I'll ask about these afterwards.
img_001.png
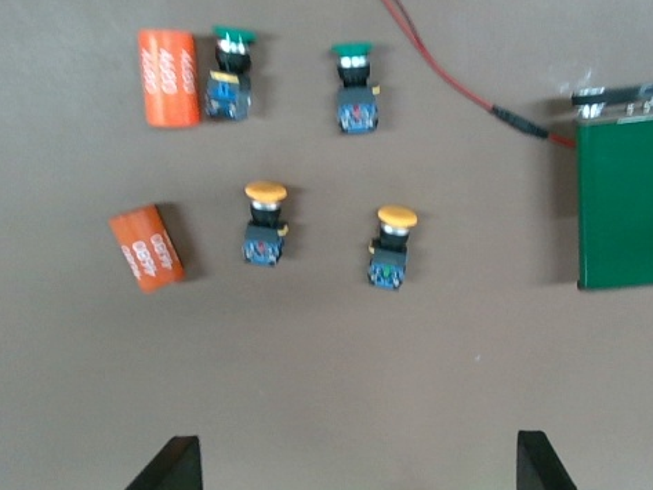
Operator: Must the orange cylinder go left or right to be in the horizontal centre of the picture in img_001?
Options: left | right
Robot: right
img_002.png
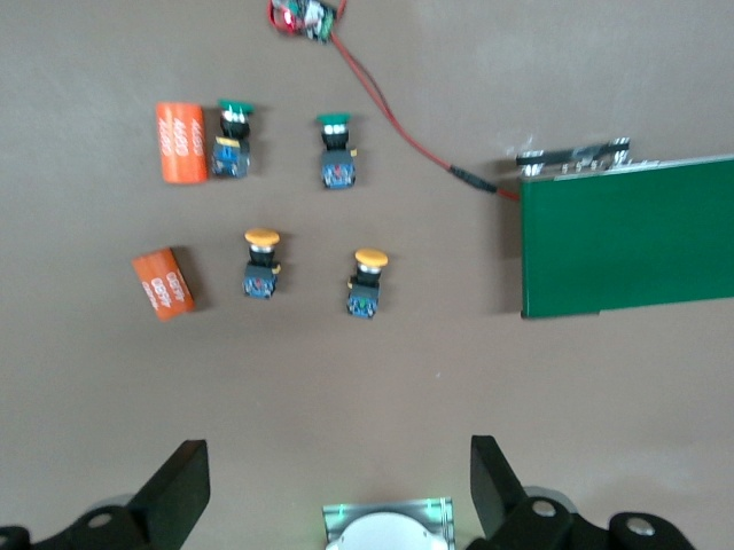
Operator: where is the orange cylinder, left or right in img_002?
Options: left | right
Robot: left
